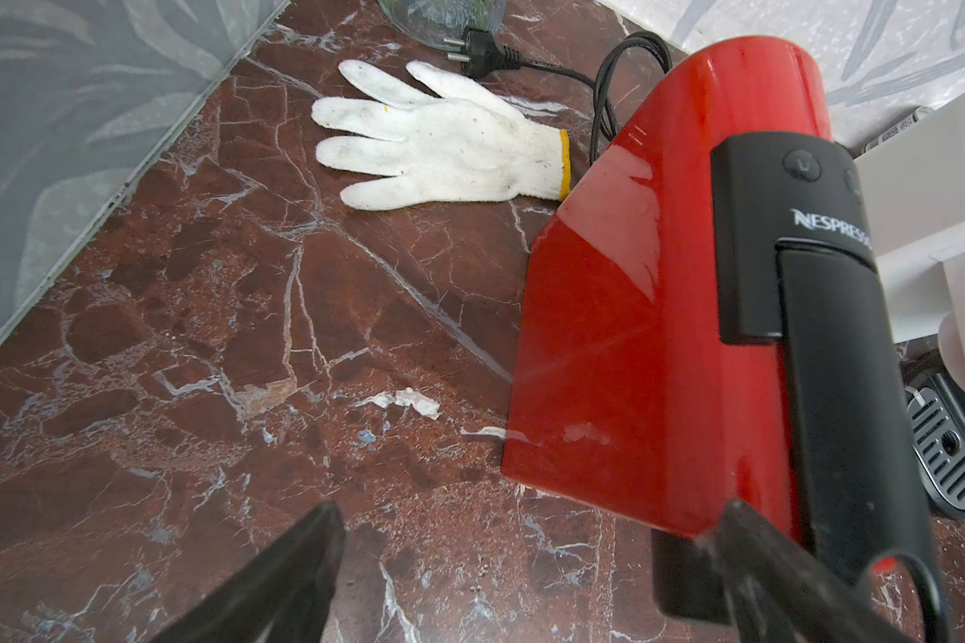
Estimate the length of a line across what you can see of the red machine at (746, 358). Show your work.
True span ≈ 20.2 cm
Edge pixels: (511, 407), (887, 329)
Span in the image = √((887 − 511)² + (407 − 329)²) = 384 px
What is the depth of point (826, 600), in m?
0.06
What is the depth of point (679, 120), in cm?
15.9
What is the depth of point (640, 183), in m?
0.18
